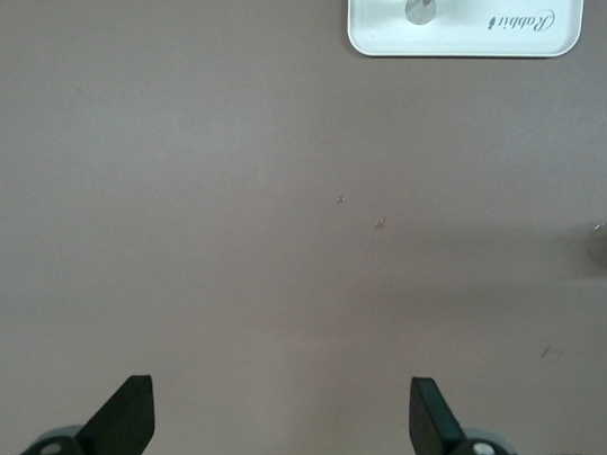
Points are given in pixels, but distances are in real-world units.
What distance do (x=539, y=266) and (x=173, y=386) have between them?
1.910ft

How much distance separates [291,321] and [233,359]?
0.109m

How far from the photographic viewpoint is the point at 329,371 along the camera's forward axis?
2.167ft

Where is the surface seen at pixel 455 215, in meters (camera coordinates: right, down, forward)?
(0.218, -0.017, 0.623)

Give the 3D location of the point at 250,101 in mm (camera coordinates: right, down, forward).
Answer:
(-74, -176, 618)

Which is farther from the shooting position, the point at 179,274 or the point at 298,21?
the point at 179,274

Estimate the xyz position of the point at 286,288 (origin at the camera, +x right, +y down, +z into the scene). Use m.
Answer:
(-0.025, 0.091, 0.648)

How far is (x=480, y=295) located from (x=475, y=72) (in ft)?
1.036

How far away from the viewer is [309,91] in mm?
613

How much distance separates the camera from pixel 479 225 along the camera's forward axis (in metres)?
0.623

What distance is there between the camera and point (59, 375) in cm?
68.4

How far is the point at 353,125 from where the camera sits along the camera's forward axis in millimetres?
615

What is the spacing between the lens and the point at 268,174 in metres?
0.629

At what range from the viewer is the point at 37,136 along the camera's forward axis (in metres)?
0.639

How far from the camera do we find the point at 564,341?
2.091 ft

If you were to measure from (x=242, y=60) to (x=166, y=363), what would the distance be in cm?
46.5

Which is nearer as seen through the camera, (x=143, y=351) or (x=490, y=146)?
(x=490, y=146)

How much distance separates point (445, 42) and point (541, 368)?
496mm

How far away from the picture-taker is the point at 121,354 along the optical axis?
67.4 centimetres

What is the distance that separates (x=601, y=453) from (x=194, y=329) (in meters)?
0.657
